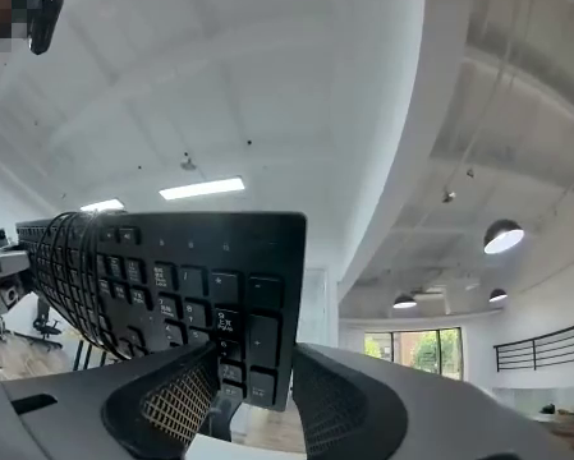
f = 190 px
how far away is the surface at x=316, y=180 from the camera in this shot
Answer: approx. 309.6cm
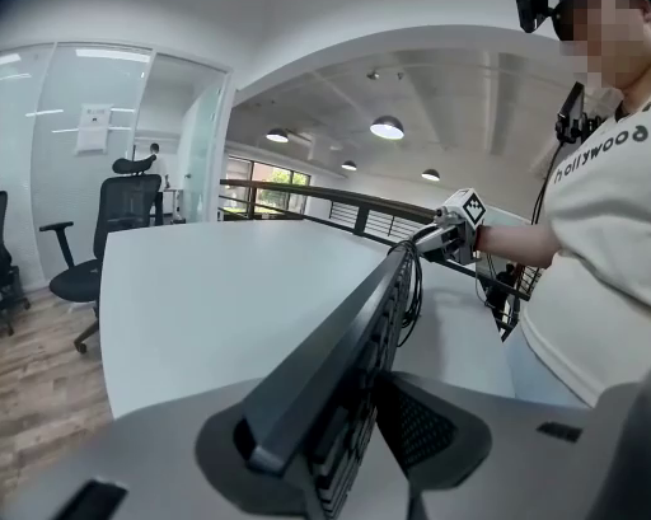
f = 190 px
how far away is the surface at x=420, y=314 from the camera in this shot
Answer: approx. 32.3cm
